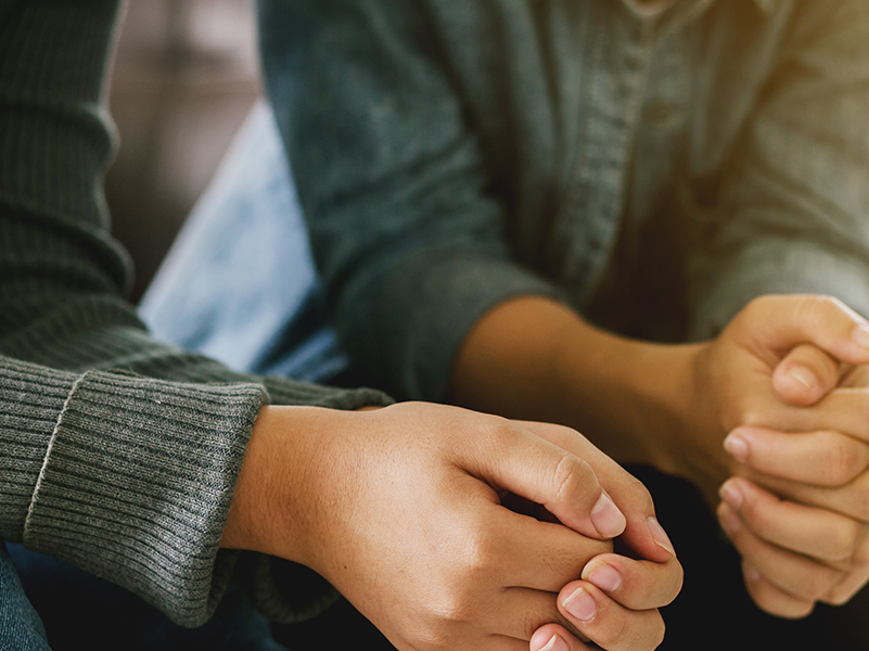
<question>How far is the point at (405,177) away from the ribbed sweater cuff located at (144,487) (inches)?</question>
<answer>roughly 14.1in</answer>
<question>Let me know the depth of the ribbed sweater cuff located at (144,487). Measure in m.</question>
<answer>Maybe 0.619m.</answer>
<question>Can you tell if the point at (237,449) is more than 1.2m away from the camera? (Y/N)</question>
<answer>N</answer>
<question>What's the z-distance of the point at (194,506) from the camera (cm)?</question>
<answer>Estimated at 61.2cm.</answer>
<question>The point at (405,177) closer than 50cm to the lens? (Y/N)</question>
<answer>N</answer>
